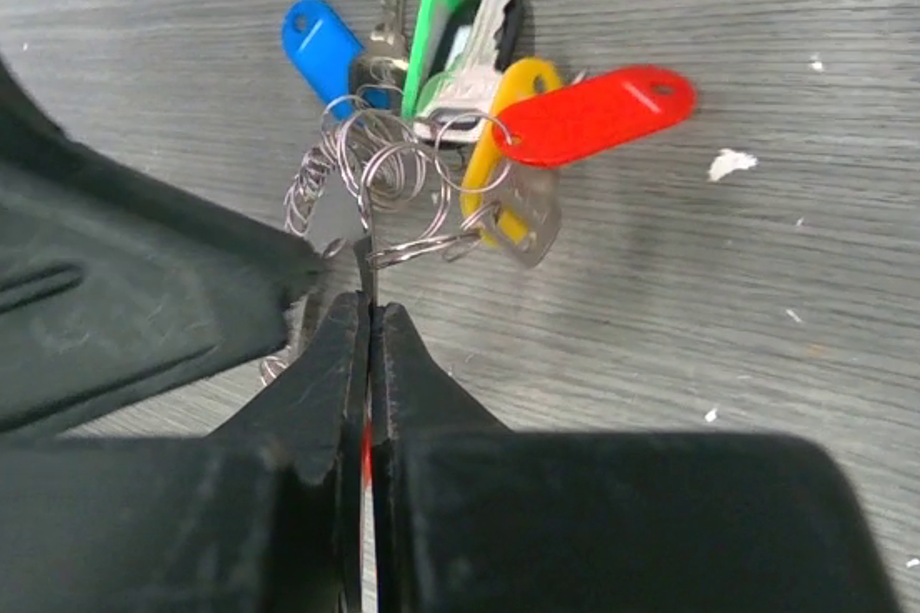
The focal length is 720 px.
Give the true size of the red-tagged key along its longest axis. I need it in mm. Leave out the unit. -> 48
What would you say the width of the red-tagged key is? I need it in mm. Leave out the unit. -> 16
How far from the camera would you say the red-tagged key is? I need it in mm. Leave out the unit. -> 159
